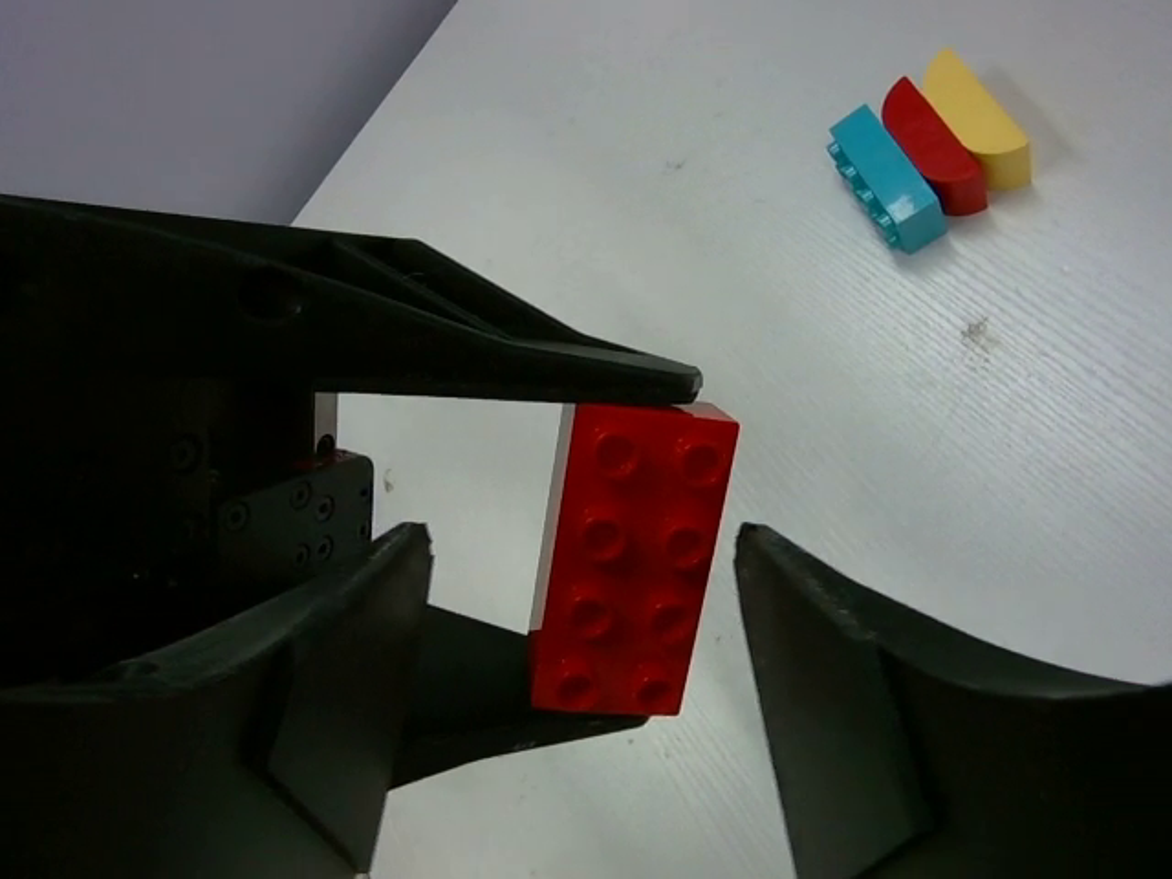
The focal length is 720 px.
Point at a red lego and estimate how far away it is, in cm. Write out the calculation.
Location: (641, 475)
Opposite edges: (544, 544), (709, 570)
Apparent span = √((709 - 544)² + (570 - 544)²) = 167 px
Real span ≈ 3.2 cm
Depth = focal length × real span / apparent span = 720 × 3.2 / 167 = 13.8 cm
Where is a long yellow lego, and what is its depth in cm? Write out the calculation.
Location: (978, 119)
Opposite edges: (936, 59), (1024, 185)
Apparent span = √((1024 - 936)² + (185 - 59)²) = 154 px
Real span ≈ 6.8 cm
Depth = focal length × real span / apparent span = 720 × 6.8 / 154 = 31.8 cm
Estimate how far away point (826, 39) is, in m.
0.38
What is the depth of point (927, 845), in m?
0.07
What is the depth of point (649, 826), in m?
0.34
